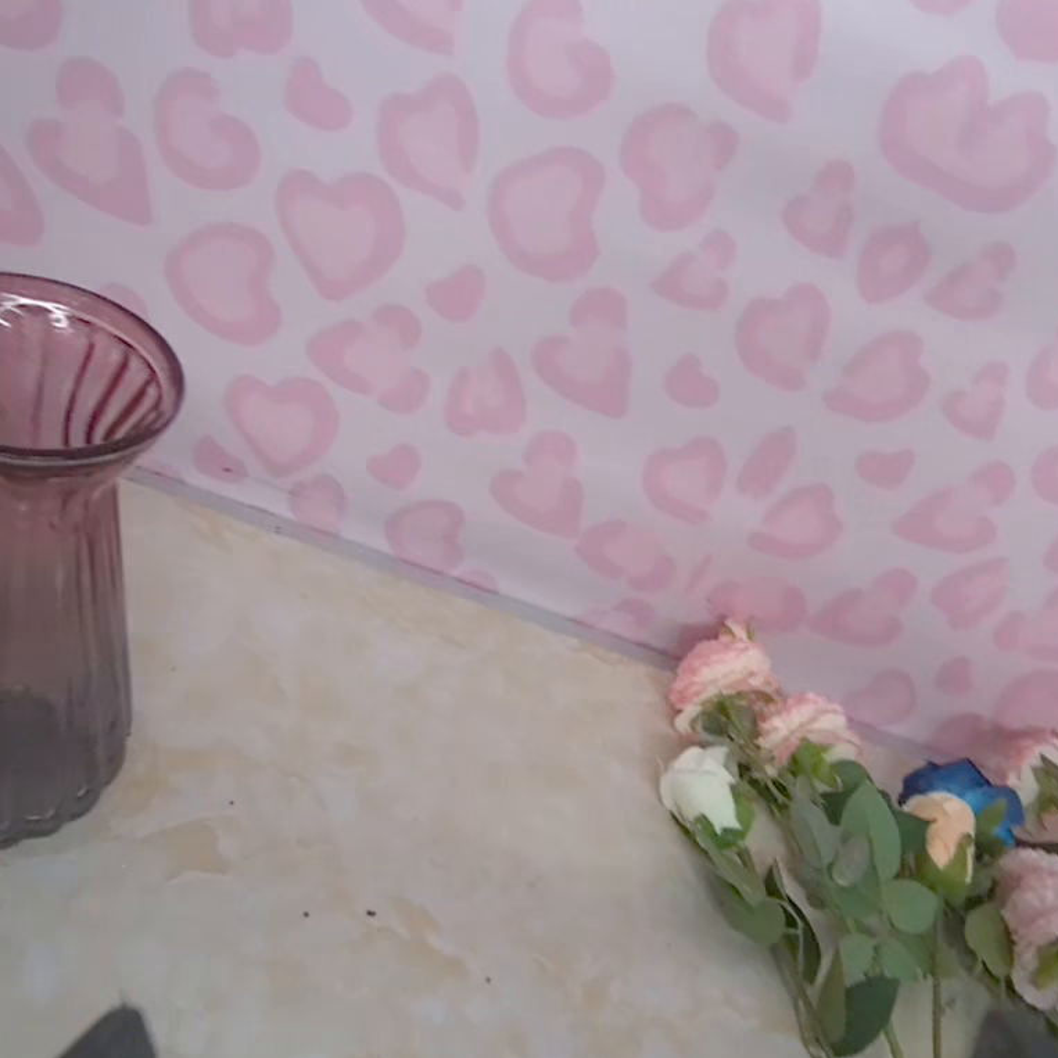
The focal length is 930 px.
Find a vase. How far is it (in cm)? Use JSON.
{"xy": [20, 379], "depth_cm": 34.4}
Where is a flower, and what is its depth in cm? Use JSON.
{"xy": [703, 771], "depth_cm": 55.7}
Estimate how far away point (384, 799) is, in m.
0.504
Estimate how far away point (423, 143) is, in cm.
51.1
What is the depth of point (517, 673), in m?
0.612
